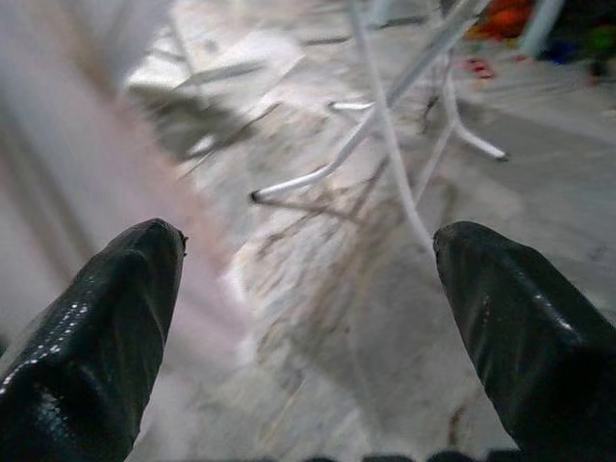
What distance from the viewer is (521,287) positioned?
2.66 inches

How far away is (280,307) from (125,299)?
841 mm

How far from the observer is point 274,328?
0.862m

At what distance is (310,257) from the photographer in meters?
0.971

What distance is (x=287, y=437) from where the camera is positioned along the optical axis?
2.391 feet

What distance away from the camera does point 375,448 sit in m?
0.721

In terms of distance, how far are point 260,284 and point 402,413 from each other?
0.411 m

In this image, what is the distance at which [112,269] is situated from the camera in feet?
0.229

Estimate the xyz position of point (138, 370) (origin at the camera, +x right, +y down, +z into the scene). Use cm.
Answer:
(-3.2, 2.7, 7.3)

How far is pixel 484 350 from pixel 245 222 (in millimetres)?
984

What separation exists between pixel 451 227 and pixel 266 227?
941 millimetres

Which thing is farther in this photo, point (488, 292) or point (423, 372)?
point (423, 372)

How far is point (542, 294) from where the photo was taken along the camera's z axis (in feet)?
0.210

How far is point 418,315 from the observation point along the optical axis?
2.880 ft

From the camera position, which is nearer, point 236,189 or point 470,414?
point 470,414

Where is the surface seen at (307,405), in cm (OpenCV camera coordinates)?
(-0.1, 35.3, 76.6)

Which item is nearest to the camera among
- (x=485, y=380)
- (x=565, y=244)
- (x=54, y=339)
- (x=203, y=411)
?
(x=54, y=339)

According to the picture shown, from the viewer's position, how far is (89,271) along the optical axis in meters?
0.070

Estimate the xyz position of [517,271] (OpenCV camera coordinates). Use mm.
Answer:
(38, 8, 70)

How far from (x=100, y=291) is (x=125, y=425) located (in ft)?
0.082

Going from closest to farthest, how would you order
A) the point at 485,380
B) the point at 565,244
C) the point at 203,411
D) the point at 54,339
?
the point at 54,339 < the point at 485,380 < the point at 203,411 < the point at 565,244

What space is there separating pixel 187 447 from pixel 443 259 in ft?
2.563

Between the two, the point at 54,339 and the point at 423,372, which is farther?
the point at 423,372
